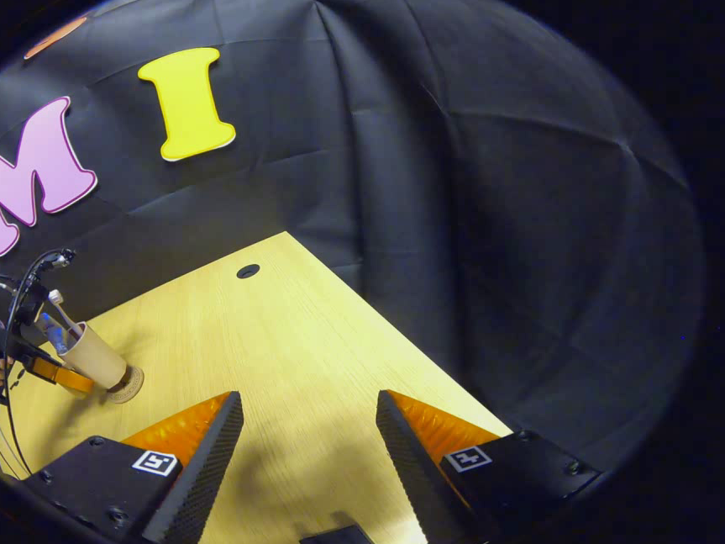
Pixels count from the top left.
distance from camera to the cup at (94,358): 21.1 cm
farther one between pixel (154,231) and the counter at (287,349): pixel (154,231)
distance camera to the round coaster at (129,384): 26.4 cm
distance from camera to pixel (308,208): 67.1 cm
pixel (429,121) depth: 44.0 cm
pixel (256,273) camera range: 52.8 cm
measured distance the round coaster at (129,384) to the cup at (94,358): 8.3 cm
